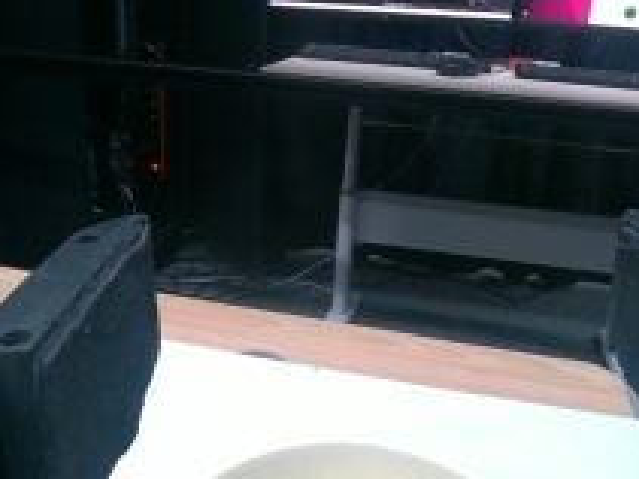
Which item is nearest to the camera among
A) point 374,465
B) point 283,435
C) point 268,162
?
point 374,465

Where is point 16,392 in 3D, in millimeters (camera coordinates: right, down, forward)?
(-29, 15, 65)

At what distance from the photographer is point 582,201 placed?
1.824 meters

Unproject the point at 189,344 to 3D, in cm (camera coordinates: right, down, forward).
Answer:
(-8.6, 6.9, 43.9)

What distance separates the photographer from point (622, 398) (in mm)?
439

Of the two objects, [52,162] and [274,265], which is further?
[274,265]

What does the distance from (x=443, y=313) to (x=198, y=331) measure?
1480 millimetres

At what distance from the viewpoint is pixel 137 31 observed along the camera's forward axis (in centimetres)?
198.4

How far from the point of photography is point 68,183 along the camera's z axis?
159.8 cm

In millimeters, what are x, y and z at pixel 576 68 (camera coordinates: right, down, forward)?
(571, -380, 1435)

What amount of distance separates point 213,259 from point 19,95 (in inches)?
31.63

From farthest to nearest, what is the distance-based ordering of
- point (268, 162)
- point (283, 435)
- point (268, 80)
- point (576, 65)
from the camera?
point (268, 162)
point (576, 65)
point (268, 80)
point (283, 435)

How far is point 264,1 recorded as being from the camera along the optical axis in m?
1.552

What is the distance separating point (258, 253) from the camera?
1838 mm

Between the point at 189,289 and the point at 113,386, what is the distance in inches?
75.84

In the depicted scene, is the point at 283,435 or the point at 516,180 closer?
the point at 283,435

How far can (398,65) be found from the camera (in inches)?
56.69

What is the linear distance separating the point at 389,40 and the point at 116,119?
0.864 m

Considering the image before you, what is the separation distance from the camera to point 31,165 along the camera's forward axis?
61.57 inches

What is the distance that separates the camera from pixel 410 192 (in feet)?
6.365

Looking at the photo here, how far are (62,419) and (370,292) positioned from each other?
193.1 centimetres

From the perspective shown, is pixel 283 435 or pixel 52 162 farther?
pixel 52 162

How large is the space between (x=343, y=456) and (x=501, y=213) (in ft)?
4.900
